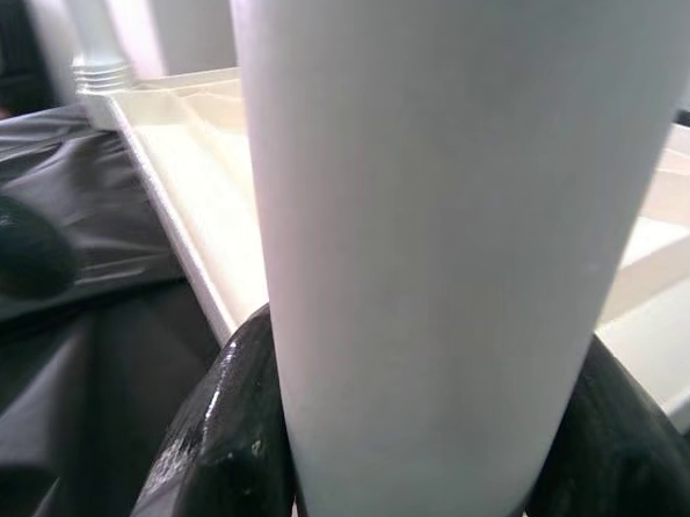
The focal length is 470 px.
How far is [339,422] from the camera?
5.7 centimetres

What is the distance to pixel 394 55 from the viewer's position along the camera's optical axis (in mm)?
47

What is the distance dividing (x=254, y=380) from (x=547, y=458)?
0.04 meters

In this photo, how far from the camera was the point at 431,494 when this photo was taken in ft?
0.19

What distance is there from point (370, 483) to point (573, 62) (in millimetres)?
53

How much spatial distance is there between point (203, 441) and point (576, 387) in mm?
48

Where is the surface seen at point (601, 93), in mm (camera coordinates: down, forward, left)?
(-17, 47, -26)

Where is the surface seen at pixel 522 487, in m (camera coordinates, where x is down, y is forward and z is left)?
(0.030, 0.061, -0.024)

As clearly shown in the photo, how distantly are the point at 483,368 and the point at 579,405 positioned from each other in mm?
18

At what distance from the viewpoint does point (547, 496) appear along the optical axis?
0.06 meters

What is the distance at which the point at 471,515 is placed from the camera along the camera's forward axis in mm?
60

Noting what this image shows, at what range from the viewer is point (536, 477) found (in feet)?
0.20

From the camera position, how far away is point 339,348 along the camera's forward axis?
53mm

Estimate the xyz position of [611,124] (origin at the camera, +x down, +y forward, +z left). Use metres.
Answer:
(-0.014, 0.049, -0.028)

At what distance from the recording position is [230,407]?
6.0 centimetres

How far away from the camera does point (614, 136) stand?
1.95 inches

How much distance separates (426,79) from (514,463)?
1.85 inches

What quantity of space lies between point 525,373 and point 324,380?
0.02 m
